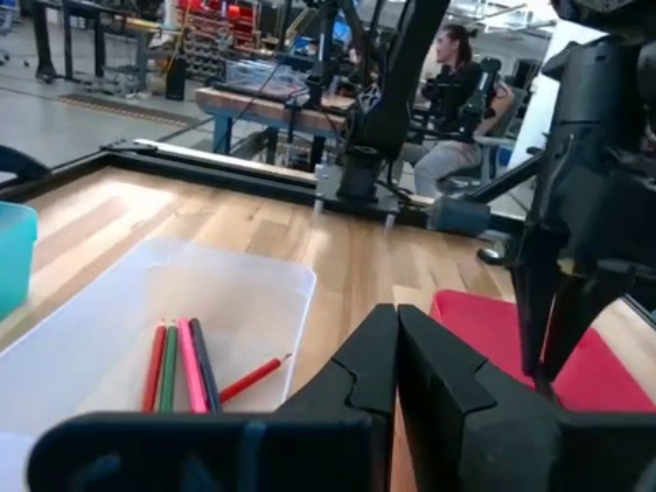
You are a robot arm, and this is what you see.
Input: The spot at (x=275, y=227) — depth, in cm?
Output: 57 cm
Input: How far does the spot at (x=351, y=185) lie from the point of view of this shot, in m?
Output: 0.67 m
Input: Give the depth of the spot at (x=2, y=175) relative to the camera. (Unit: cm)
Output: 53 cm
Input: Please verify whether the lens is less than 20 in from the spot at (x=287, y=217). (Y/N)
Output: N
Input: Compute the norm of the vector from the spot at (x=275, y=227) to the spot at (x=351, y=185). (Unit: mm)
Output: 158 mm
